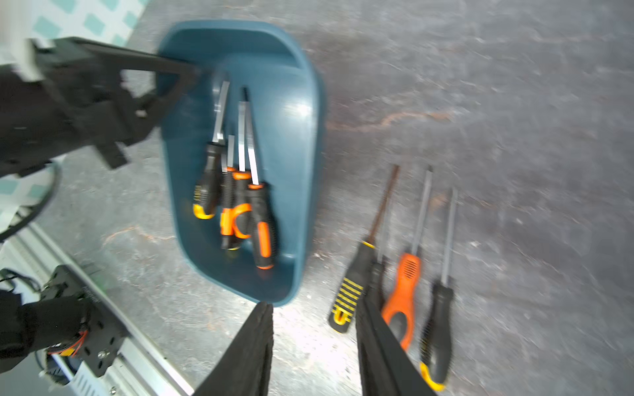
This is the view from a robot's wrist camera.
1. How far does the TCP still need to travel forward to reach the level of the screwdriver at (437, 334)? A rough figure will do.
~3 inches.
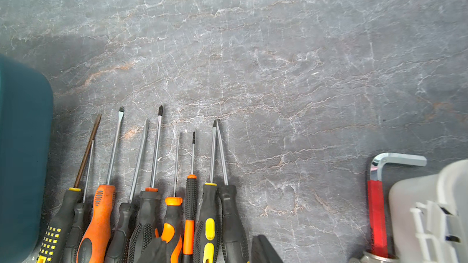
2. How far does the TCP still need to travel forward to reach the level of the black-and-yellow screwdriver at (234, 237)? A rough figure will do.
~3 inches.
